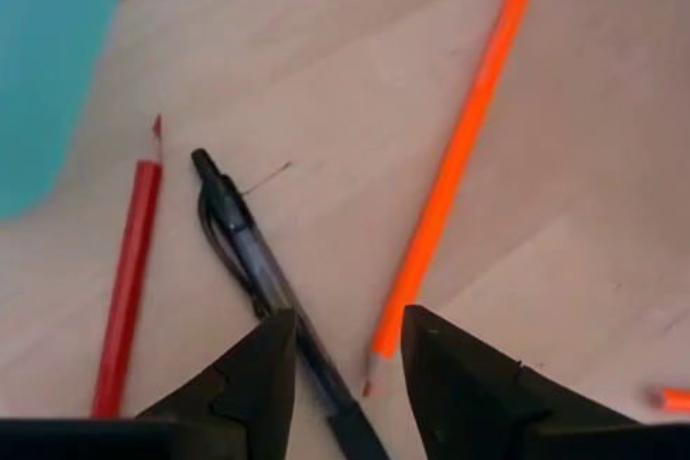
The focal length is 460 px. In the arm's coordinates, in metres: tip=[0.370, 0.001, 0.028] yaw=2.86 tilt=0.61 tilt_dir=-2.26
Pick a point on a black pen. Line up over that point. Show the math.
Black pen: at (257, 265)
Where the gripper would land: (301, 332)
Error right in the image ≈ -0.014 m
Error up in the image ≈ 0.020 m
Image right, in the arm's axes = (cos(yaw), sin(yaw)) = (cos(2.86), sin(2.86)) = (-0.961, 0.278)
Image up, in the arm's axes = (-sin(yaw), cos(yaw)) = (-0.278, -0.961)
Move = error right · image right + error up · image up = -0.014 · (-0.961, 0.278) + 0.020 · (-0.278, -0.961) = (0.008, -0.023) m
Target = tip + move = (0.370, 0.001) + (0.008, -0.023) = (0.378, -0.022) m
Distance to move = √(0.008² + (-0.023)²) = 0.024 m
Lined up already (within 0.02 m)? 0.024 ≥ 0.02, so no
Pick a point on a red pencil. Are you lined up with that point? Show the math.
Red pencil: at (127, 285)
Where the gripper would land: (301, 332)
Error right in the image ≈ -0.052 m
Error up in the image ≈ 0.013 m
Image right, in the arm's axes = (cos(yaw), sin(yaw)) = (cos(2.86), sin(2.86)) = (-0.961, 0.278)
Image up, in the arm's axes = (-sin(yaw), cos(yaw)) = (-0.278, -0.961)
Move = error right · image right + error up · image up = -0.052 · (-0.961, 0.278) + 0.013 · (-0.278, -0.961) = (0.046, -0.027) m
Target = tip + move = (0.370, 0.001) + (0.046, -0.027) = (0.416, -0.026) m
Distance to move = √(0.046² + (-0.027)²) = 0.053 m
Lined up (within 0.02 m)? 0.053 ≥ 0.02, so no
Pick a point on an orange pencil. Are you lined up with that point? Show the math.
Orange pencil: at (450, 181)
Where the gripper would land: (301, 332)
Error right in the image ≈ 0.053 m
Error up in the image ≈ 0.052 m
Image right, in the arm's axes = (cos(yaw), sin(yaw)) = (cos(2.86), sin(2.86)) = (-0.961, 0.278)
Image up, in the arm's axes = (-sin(yaw), cos(yaw)) = (-0.278, -0.961)
Move = error right · image right + error up · image up = 0.053 · (-0.961, 0.278) + 0.052 · (-0.278, -0.961) = (-0.065, -0.035) m
Target = tip + move = (0.370, 0.001) + (-0.065, -0.035) = (0.305, -0.034) m
Distance to move = √((-0.065)² + (-0.035)²) = 0.074 m
Lined up (within 0.02 m)? 0.074 ≥ 0.02, so no
